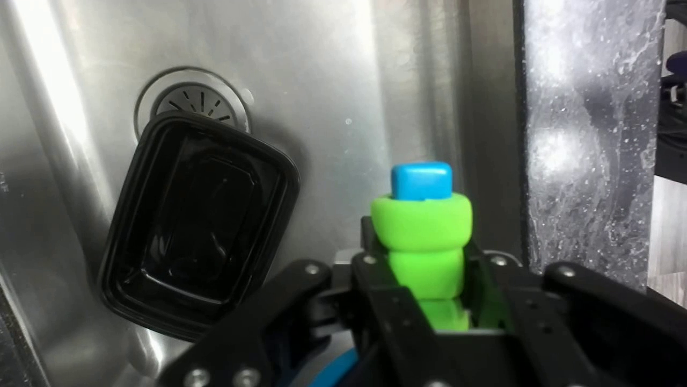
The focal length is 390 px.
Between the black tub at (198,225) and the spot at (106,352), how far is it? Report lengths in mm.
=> 170 millimetres
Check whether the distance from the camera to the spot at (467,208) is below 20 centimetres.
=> yes
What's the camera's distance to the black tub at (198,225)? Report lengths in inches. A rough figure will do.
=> Depth: 16 inches.
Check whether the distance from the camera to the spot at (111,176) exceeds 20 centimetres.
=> yes
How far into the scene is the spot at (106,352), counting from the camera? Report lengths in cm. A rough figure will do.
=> 42 centimetres.
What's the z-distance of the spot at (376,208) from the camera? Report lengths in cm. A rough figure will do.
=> 15 centimetres.
